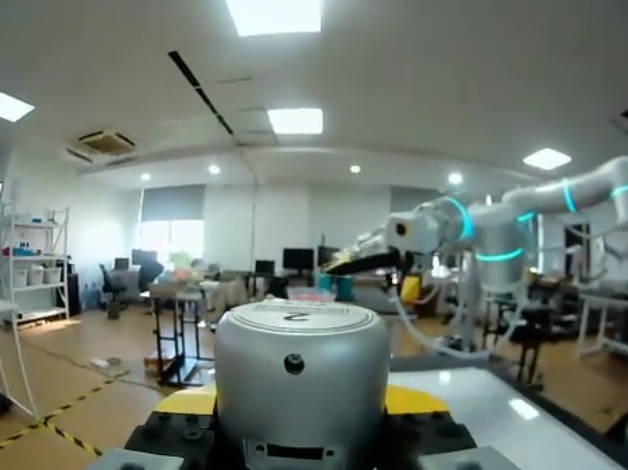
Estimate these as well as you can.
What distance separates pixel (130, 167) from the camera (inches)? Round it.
154 in
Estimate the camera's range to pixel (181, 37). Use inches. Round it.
62 in
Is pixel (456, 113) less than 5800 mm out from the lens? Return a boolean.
true
